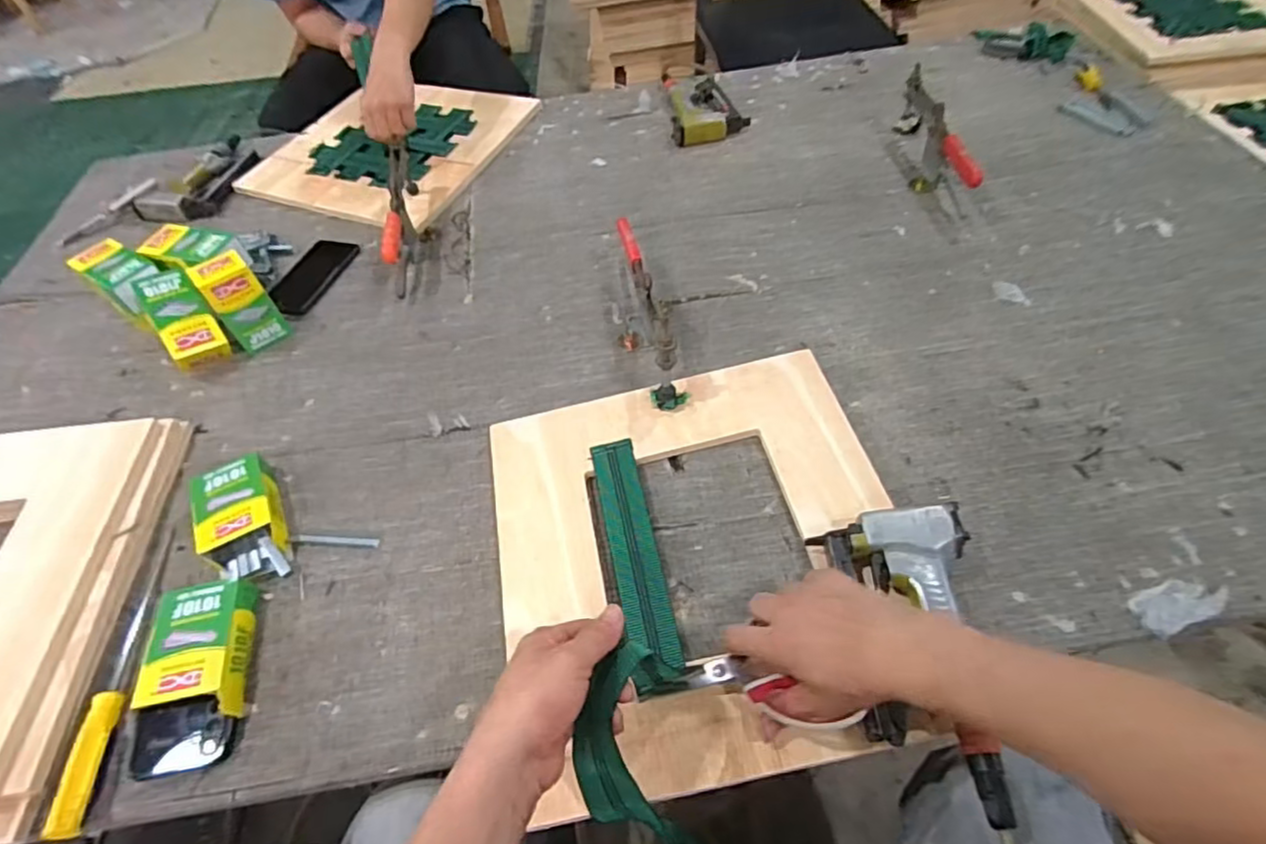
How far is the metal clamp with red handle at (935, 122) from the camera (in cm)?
98.8
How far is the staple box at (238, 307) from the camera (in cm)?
84.6
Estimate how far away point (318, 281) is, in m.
0.96
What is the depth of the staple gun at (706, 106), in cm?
118.8
